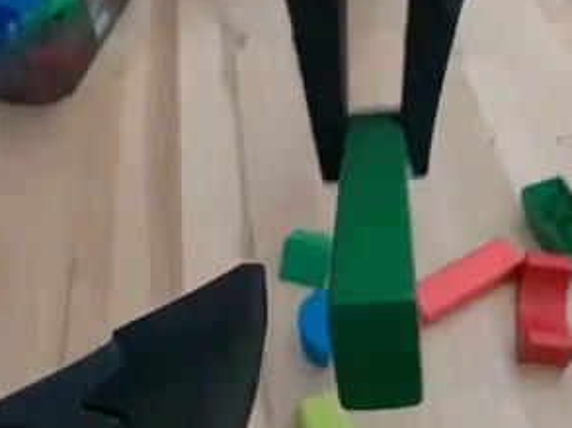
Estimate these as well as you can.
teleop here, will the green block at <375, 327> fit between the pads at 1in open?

yep

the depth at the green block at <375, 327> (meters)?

0.10m

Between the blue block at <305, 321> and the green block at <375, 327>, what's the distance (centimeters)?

28cm

